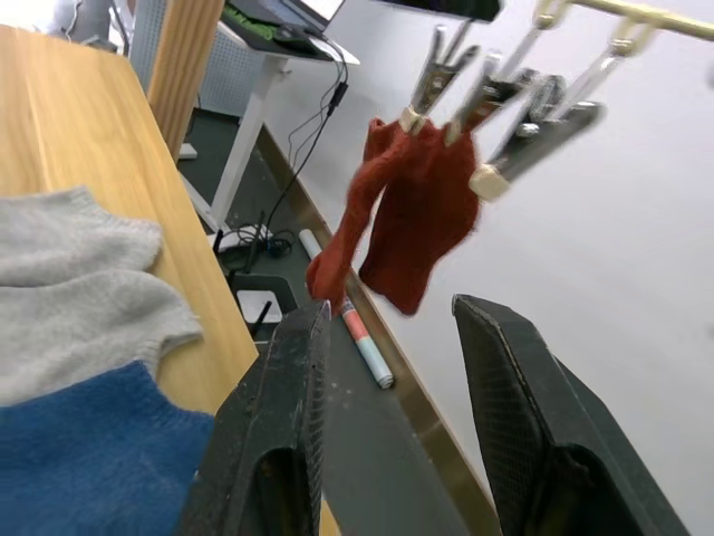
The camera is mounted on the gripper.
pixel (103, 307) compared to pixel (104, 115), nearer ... pixel (103, 307)
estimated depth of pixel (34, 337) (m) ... 0.23
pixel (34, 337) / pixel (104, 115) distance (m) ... 0.27
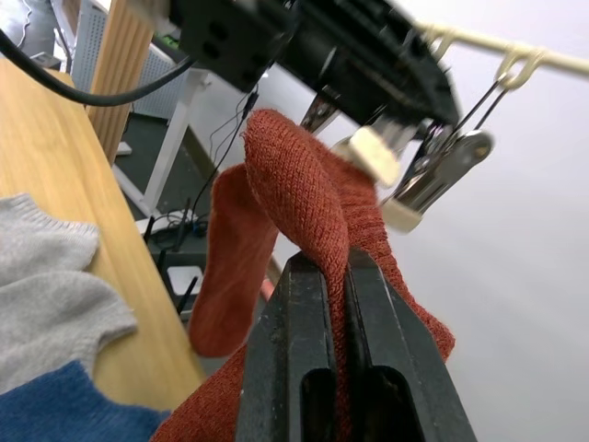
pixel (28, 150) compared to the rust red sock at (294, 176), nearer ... rust red sock at (294, 176)
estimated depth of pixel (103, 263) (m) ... 0.31
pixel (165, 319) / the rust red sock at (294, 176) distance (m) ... 0.26
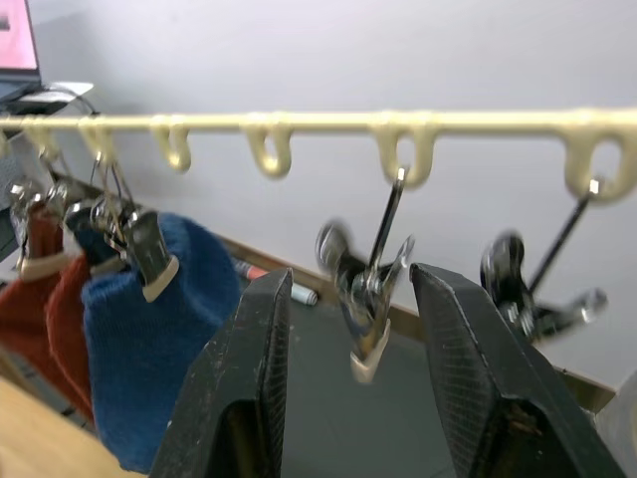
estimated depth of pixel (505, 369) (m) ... 0.06
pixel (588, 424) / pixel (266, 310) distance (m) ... 0.05
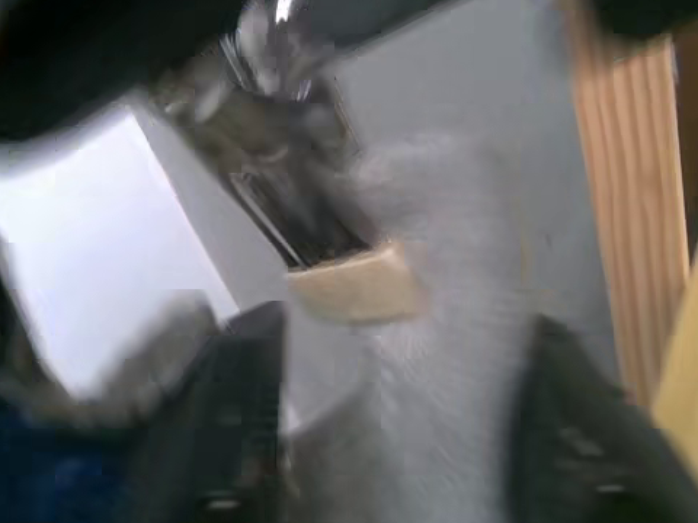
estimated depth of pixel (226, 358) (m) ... 0.08
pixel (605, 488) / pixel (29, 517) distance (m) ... 0.07
